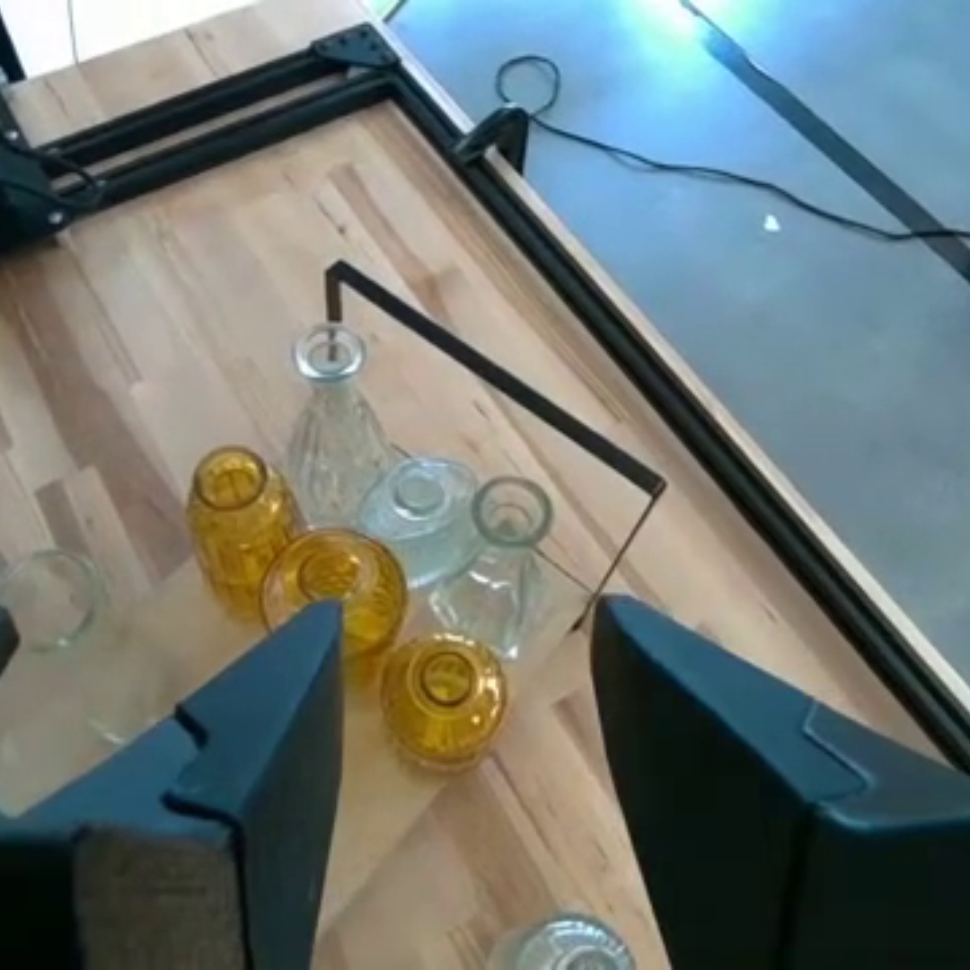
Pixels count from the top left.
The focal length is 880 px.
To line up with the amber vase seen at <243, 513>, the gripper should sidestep left.
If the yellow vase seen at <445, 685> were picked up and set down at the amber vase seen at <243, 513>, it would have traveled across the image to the left.
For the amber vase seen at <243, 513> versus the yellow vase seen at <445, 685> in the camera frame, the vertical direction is up.
